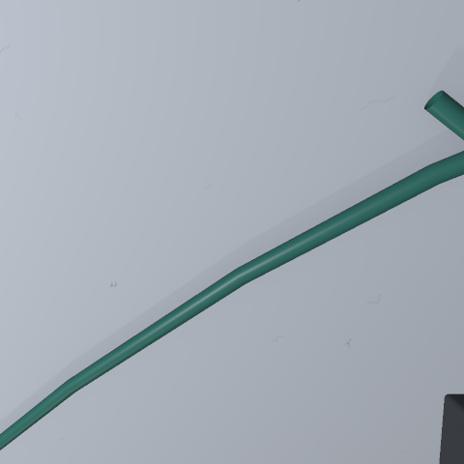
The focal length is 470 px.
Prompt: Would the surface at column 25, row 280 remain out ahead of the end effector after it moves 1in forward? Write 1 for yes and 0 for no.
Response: 1

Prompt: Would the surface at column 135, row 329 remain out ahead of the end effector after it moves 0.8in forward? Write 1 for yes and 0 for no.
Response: 1

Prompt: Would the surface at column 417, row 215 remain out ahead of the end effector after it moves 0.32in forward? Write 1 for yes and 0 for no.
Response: 1

